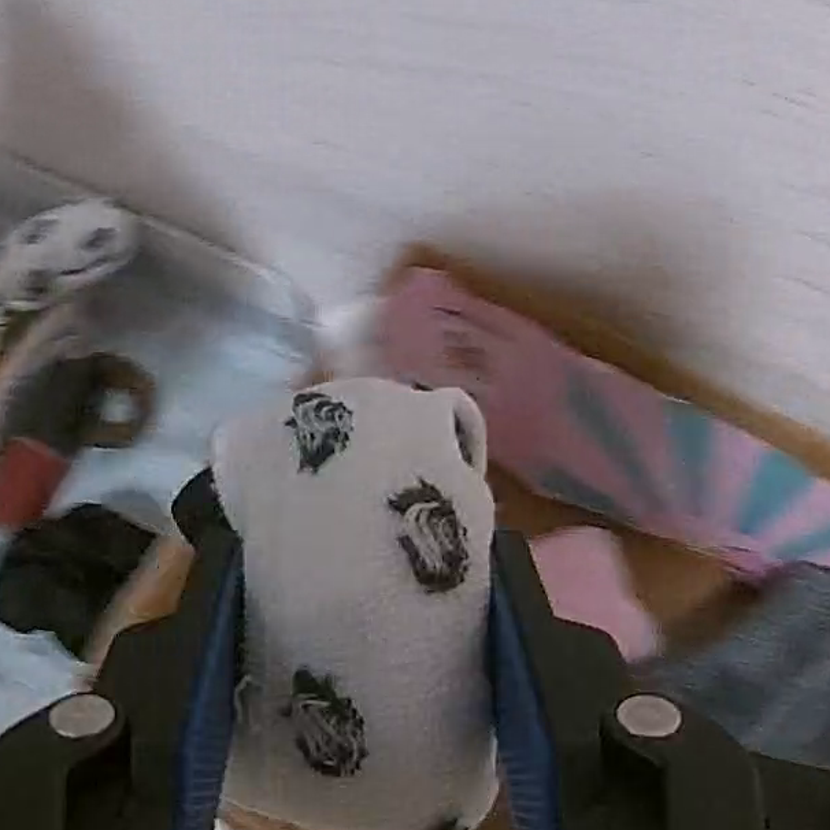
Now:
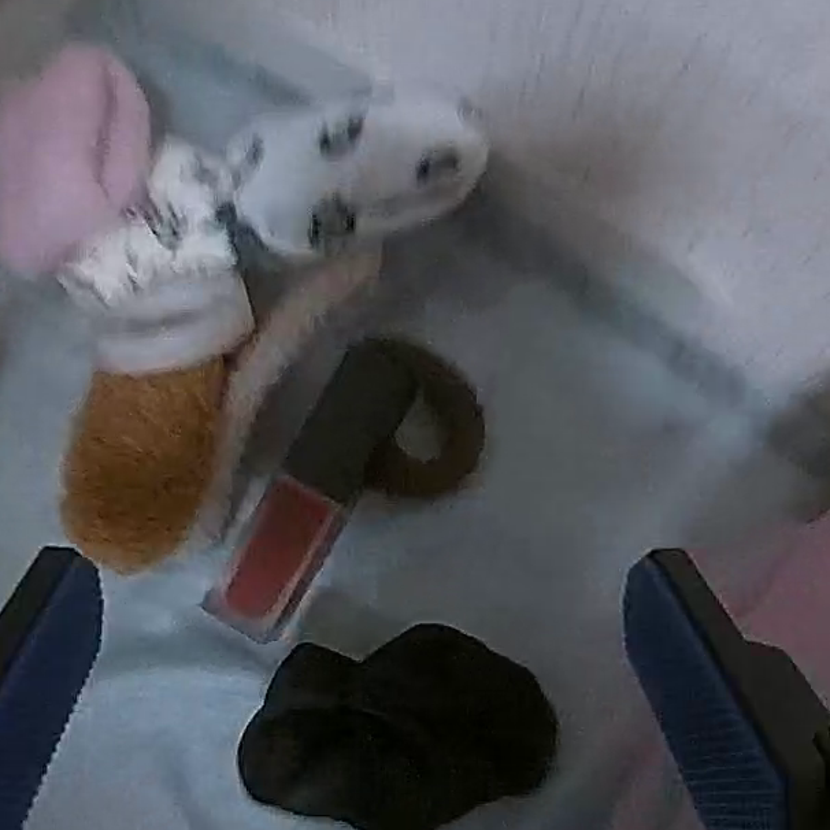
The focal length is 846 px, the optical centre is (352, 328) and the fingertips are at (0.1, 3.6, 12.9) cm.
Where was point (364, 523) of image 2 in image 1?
[86, 468]
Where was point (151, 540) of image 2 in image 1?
out of view
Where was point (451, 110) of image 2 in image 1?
[108, 207]
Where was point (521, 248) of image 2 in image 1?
[178, 288]
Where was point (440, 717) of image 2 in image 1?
[87, 552]
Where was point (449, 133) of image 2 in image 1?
[105, 220]
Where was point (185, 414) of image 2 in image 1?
out of view
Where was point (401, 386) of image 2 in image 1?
[94, 378]
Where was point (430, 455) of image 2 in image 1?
[125, 420]
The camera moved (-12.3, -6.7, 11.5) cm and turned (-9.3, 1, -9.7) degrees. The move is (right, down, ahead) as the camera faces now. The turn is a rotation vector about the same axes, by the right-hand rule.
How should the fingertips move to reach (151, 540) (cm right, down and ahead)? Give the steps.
Same point in image 1: out of view, so can't triangulate
Depth by eye ≈ 19.6 cm
Right of the camera ≈ -4.9 cm
Down from the camera ≈ 5.1 cm
From the fingertips = (right, down, depth) - fingertips = (-4.9, 5.1, 19.6) - (0.1, 3.6, 12.9) = (-5.0, 1.5, 6.7) cm
Between the fingers? no
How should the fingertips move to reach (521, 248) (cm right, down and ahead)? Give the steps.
Same point in image 1: (178, 288)
Lens distortion: small
Without the rotation = (178, 288) rotated by (9.3, -1, 9.7) degrees = (180, 117)
Parallax in x = 180 - 521 = -341 px
Pixels from centre = 180 - 352 = -172 px
Depth = (focal length * move right - pixels from centre * move ahead) / parallax = (846 * (-12.3) - (-172) * 11.5) / (-341) = (-10405.8 - (-1978)) / (-341) = -8427.8 / (-341) = 24.7 cm
Right of the camera = (x - centre x) * depth / focal length = (521 - 352) * 24.7 / 846 = 4.9 cm
Down from the camera = (y - centre y) * depth / focal length = (248 - 328) * 24.7 / 846 = -2.3 cm
From the fingertips = (right, down, depth) - fingertips = (4.9, -2.3, 24.7) - (0.1, 3.6, 12.9) = (4.8, -5.9, 11.8) cm
Between the fingers? no
